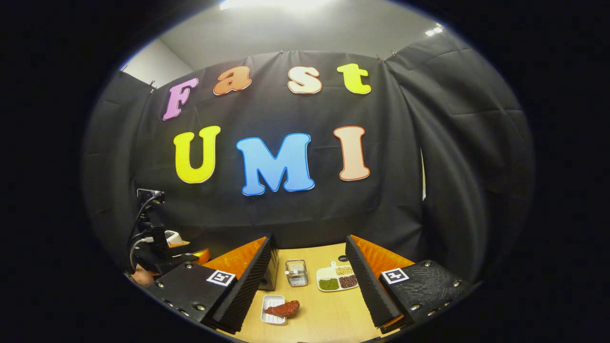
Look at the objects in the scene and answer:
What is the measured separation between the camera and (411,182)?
0.645m

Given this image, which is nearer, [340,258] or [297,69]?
[340,258]

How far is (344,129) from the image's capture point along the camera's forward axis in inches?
27.14

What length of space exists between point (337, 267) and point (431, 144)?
74.4 cm

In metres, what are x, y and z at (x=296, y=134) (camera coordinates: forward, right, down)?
(0.679, -0.045, -0.216)

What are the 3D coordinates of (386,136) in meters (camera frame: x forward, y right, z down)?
(0.690, 0.419, -0.229)

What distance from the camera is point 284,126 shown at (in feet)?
2.213

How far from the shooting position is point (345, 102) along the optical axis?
27.32 inches

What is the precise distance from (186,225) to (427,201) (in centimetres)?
129.9

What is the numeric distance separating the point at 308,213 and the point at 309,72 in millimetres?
875

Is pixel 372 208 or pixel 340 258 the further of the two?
pixel 372 208

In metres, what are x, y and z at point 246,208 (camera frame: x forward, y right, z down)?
(0.672, -0.286, 0.183)

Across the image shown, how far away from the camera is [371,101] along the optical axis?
2.284 ft

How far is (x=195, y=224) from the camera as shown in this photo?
631mm

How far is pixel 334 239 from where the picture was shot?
70.0 centimetres

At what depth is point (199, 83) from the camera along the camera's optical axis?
59.7 centimetres

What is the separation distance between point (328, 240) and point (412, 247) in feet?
1.696

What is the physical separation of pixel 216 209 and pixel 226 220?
8.3 centimetres

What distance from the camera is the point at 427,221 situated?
574 millimetres

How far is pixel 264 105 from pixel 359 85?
55.5 cm
